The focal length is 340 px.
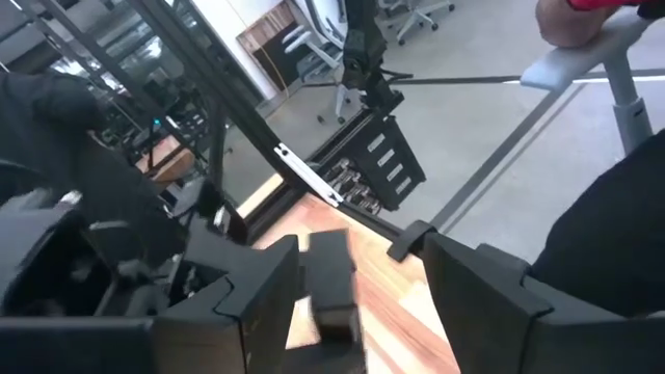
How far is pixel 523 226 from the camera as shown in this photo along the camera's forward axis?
129.5 centimetres

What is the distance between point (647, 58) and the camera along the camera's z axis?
1.536m

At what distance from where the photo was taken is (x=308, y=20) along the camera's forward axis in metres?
3.230

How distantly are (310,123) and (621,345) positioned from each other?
358.9 centimetres

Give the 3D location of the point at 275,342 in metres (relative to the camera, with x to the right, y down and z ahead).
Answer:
(-0.014, 0.036, 0.079)

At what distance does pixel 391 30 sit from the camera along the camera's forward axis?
404.1cm

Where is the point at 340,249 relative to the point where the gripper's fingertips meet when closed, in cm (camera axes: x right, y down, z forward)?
(-0.8, 0.3, 1.5)

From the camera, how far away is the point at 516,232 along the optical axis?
1.294 meters

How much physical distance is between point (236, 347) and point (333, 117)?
129.35 inches

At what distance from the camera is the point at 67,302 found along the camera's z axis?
12.5 centimetres

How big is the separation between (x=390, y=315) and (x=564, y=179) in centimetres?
132.8

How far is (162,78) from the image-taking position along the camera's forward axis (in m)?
2.678

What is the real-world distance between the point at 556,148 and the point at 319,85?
332.0 centimetres

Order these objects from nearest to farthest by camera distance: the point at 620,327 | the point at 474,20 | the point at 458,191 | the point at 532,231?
the point at 620,327 < the point at 532,231 < the point at 458,191 < the point at 474,20

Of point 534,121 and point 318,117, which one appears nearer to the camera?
point 534,121

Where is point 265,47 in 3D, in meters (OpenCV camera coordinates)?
(-0.998, -2.062, 4.837)

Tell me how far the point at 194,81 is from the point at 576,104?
176.6cm

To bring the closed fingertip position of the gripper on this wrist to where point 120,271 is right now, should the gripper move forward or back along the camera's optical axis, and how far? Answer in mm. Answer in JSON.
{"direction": "forward", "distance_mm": 45}

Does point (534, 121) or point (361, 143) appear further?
point (534, 121)

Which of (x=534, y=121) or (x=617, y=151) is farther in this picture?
(x=534, y=121)

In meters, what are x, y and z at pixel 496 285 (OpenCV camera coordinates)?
(0.033, 0.020, 0.069)

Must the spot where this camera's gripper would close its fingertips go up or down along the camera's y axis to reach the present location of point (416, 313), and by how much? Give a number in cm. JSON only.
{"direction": "down", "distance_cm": 10.5}

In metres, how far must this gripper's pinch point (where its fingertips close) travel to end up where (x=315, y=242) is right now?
0.026

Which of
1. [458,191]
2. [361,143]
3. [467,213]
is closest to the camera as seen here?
[361,143]

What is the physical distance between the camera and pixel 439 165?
187.3 cm

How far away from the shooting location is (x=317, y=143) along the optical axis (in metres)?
3.031

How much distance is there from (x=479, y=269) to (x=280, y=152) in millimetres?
548
